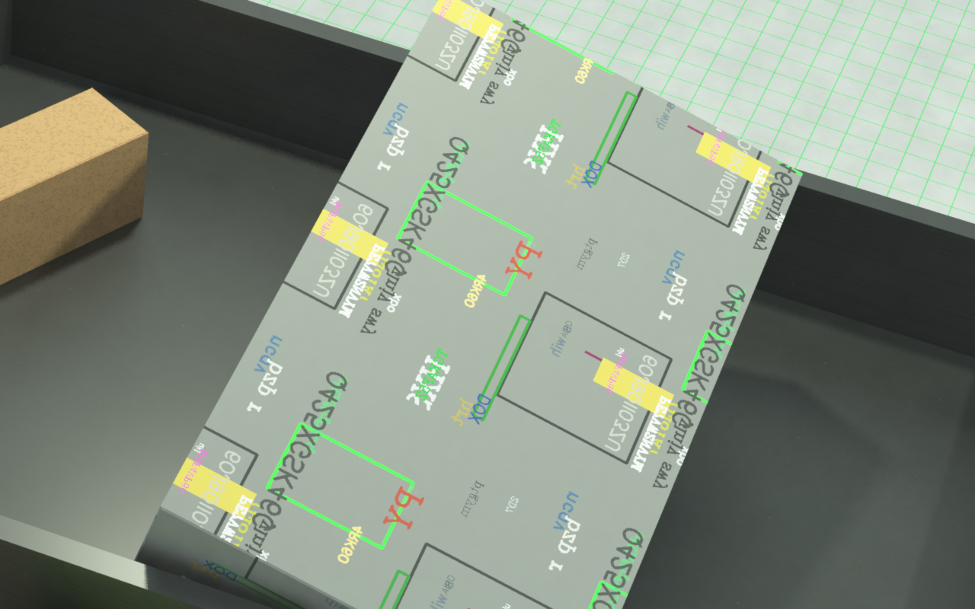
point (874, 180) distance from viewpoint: 258 cm
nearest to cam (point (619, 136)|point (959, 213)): point (619, 136)
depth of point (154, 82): 150 cm
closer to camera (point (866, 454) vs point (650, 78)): point (866, 454)
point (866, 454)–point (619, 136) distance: 20 cm
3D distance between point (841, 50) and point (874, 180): 20 cm
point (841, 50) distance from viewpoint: 273 cm
